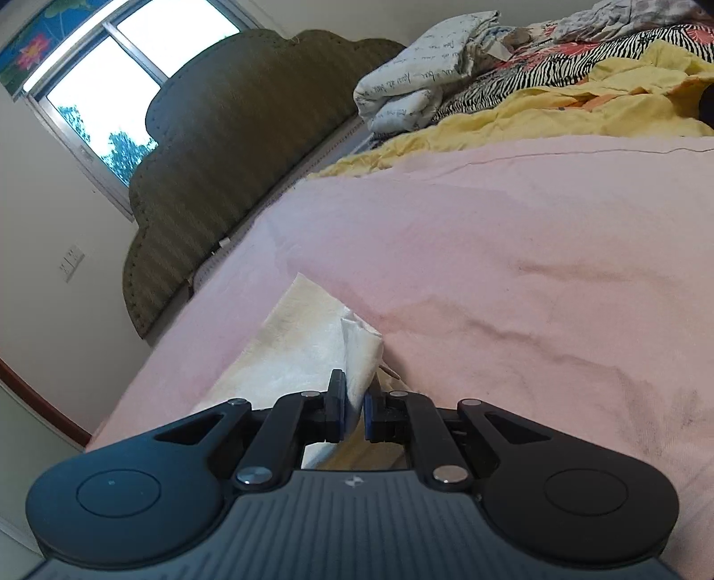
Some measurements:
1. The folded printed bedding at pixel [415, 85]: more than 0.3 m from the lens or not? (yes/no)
Yes
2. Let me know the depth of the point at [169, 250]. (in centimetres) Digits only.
131.0
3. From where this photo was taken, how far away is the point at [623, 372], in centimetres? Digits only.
9.2
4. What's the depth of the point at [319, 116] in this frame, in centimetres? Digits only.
143.9
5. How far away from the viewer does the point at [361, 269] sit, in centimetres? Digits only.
26.2
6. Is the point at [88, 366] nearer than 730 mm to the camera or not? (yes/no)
No
